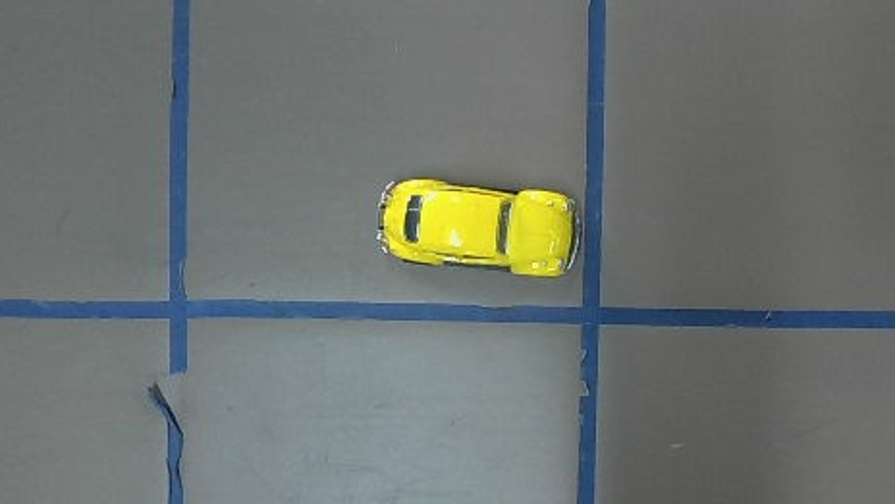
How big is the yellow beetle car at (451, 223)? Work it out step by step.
Actual span ~ 11.4 cm
Endpoints: (378, 215), (577, 237)
Span in the image = sqrt((577 - 378)**2 + (237 - 215)**2) = 200 px
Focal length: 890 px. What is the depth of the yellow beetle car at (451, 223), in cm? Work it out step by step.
Distance = focal length * actual span / span in the image = 890 * 11.4 / 200 = 50.7 cm
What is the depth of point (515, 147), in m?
0.515
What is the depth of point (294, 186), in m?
0.519
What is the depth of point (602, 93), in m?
0.513
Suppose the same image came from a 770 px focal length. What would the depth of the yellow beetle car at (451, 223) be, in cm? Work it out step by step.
Distance = focal length * actual span / span in the image = 770 * 11.4 / 200 = 43.9 cm
